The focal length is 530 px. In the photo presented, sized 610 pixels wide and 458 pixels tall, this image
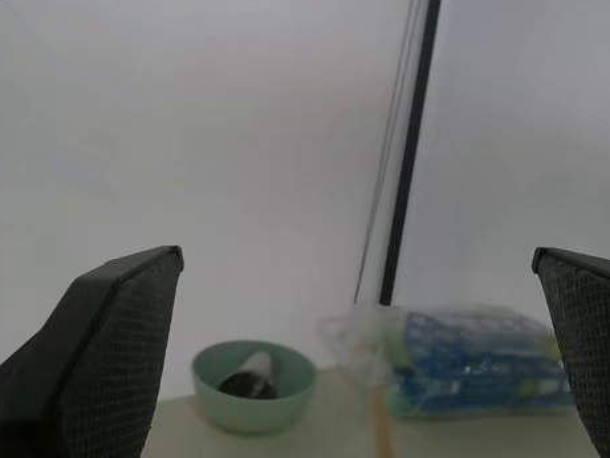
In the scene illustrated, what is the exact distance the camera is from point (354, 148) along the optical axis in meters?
0.750

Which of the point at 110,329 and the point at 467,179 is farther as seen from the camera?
the point at 467,179

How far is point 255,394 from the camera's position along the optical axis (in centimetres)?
57.2

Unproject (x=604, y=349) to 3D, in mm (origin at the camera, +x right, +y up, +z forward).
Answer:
(46, -19, 80)

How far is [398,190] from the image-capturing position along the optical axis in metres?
0.798

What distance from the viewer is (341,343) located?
78.0 centimetres

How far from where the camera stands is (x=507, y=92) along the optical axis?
789 millimetres

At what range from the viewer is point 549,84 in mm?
805

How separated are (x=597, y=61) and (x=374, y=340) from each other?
1.845 feet

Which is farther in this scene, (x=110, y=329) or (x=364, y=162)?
(x=364, y=162)

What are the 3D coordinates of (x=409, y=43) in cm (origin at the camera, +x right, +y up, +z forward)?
(14.8, 26.6, 74.7)

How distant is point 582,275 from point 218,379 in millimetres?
557

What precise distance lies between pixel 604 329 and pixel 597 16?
0.900m

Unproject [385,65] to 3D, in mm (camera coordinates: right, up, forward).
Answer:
(110, 224, 717)

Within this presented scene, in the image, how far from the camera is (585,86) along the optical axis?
822 mm

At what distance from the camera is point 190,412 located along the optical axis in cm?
57.7

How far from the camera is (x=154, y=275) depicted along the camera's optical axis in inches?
3.48

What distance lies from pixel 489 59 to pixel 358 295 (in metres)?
0.400

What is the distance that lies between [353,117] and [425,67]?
0.136 metres

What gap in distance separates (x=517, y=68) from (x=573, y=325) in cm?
79.3
